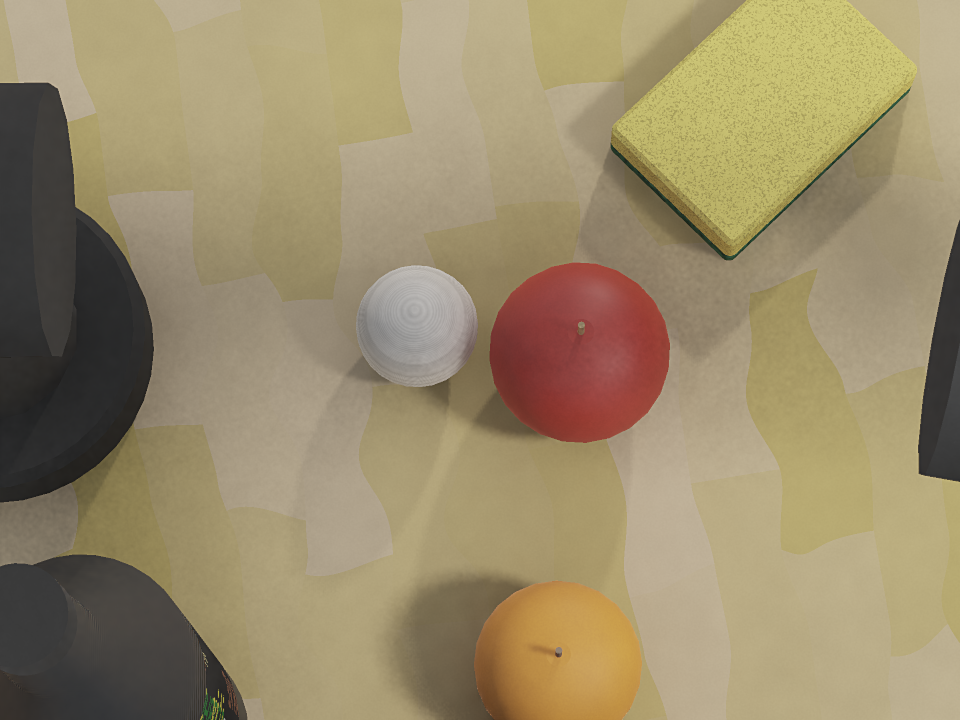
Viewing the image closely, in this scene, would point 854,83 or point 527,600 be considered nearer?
point 527,600

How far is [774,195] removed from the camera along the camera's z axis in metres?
1.135

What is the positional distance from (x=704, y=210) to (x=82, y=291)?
0.246 metres

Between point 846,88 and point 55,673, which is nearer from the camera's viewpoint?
point 55,673

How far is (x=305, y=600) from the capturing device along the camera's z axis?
1.124 metres

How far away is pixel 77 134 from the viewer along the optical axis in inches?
46.13

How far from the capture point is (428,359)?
3.628ft

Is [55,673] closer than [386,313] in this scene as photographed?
Yes

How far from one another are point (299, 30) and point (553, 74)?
10.6 centimetres

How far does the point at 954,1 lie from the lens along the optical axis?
3.869 ft

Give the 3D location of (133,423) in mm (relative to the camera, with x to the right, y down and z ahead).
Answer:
(-138, 25, 1142)

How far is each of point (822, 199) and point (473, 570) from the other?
206mm

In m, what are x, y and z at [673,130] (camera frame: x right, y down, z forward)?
(0.077, -0.091, 1.142)

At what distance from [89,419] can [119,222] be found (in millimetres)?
96

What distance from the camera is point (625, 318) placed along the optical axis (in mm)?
1087

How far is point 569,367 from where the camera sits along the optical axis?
1080mm

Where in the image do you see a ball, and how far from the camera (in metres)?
(416, 326), 1.101 metres

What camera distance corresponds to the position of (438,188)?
3.818 feet
